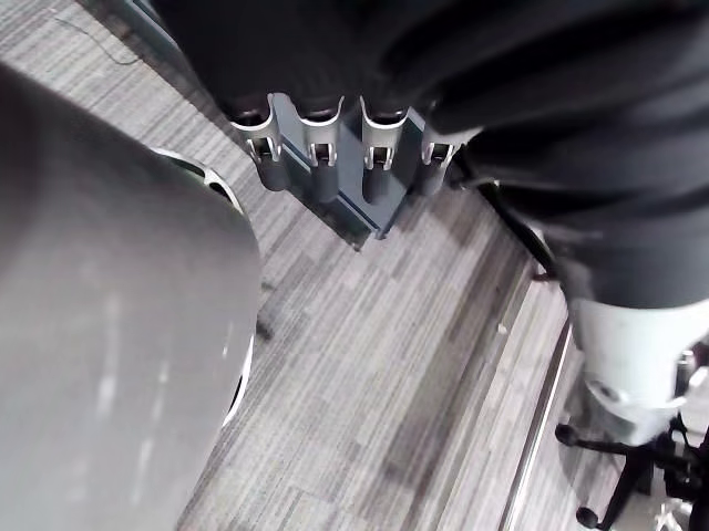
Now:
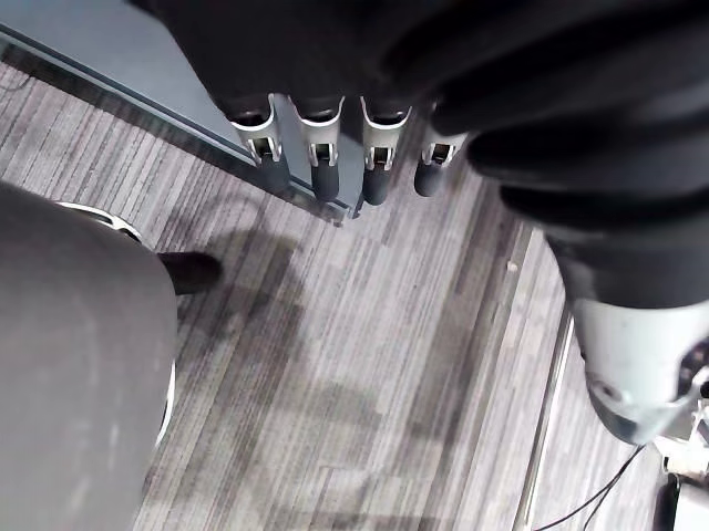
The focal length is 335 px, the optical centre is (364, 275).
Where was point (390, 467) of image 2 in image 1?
[359, 506]
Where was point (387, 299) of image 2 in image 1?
[387, 329]
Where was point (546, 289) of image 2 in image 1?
[530, 358]
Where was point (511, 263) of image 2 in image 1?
[501, 326]
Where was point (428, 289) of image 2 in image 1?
[425, 329]
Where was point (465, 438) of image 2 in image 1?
[436, 493]
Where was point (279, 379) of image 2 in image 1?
[272, 382]
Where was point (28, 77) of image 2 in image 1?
[137, 59]
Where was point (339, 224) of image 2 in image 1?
[358, 249]
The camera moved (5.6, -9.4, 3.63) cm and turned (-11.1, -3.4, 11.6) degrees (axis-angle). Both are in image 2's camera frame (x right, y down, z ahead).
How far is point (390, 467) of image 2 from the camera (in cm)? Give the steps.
Match in image 1: (359, 506)
Lens distortion: small
With the camera's turn undone = (359, 506) rotated by (11.1, 3.4, -11.6) degrees = (414, 417)
Disparity in y = 417 - 467 = -50 px
Pixels from centre = 417 - 275 = 142 px
Depth = (focal length * move down - pixels from centre * move ahead) / disparity = (335 * (-9.4) - 142 * 3.63) / (-50) = (-3149 - 515.46) / (-50) = -3664.46 / (-50) = 73.3 cm
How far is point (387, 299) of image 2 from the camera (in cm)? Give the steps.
Match in image 1: (387, 329)
Lens distortion: small
With the camera's turn undone = (387, 329) rotated by (11.1, 3.4, -11.6) degrees = (410, 256)
Disparity in y = 256 - 299 = -43 px
Pixels from centre = 256 - 275 = -19 px
Depth = (focal length * move down - pixels from centre * move ahead) / disparity = (335 * (-9.4) - (-19) * 3.63) / (-43) = (-3149 - (-68.97)) / (-43) = -3080.03 / (-43) = 71.6 cm
